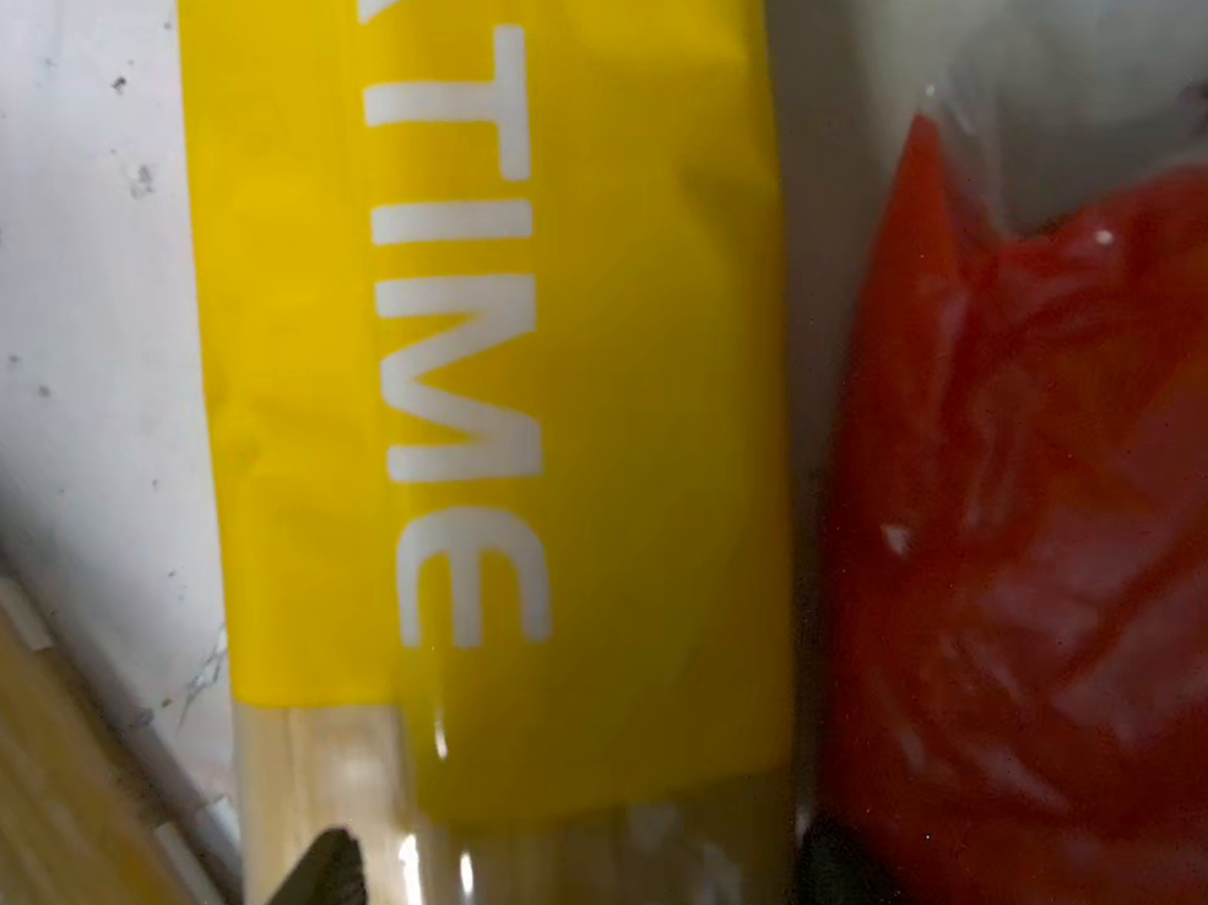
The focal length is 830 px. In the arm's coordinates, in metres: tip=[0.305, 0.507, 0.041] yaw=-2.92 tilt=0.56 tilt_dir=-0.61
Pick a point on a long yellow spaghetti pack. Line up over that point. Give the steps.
Long yellow spaghetti pack: at (477, 52)
Spot straight below the gripper: (556, 867)
Offset right in the picture ~ -0.002 m
Offset up in the picture ~ 0.081 m
Picture right, in the arm's axes = (cos(yaw), sin(yaw)) = (cos(-2.92), sin(-2.92)) = (-0.976, -0.220)
Picture up, in the arm's axes = (-sin(yaw), cos(yaw)) = (0.220, -0.976)
Move = offset right * picture right + offset up * picture up = -0.002 * (-0.976, -0.220) + 0.081 * (0.220, -0.976) = (0.020, -0.079) m
Target = tip + move = (0.305, 0.507) + (0.020, -0.079) = (0.325, 0.428) m
Distance to move = sqrt(0.020**2 + (-0.079)**2) = 0.081 m
Lined up before moving (within 0.02 m)? 0.081 >= 0.02, so no
